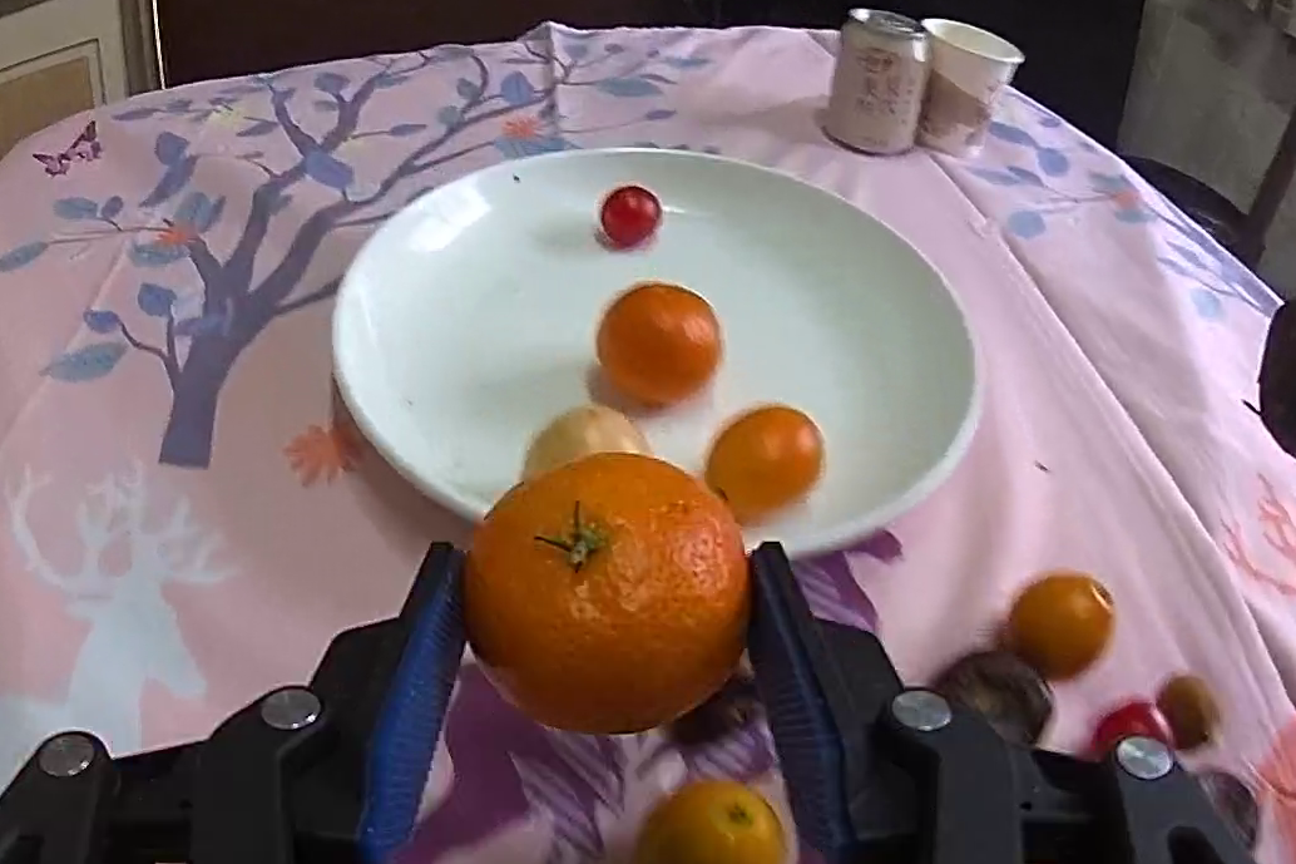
the oval white ceramic plate at x=471, y=309 ↔ the small red cherry tomato at x=631, y=212 distance (cm) = 9
the dark fruit at x=1000, y=687 z-depth (cm) = 19
the large round orange tangerine at x=603, y=591 width (cm) = 4
depth at the large round orange tangerine at x=603, y=591 (cm) = 10
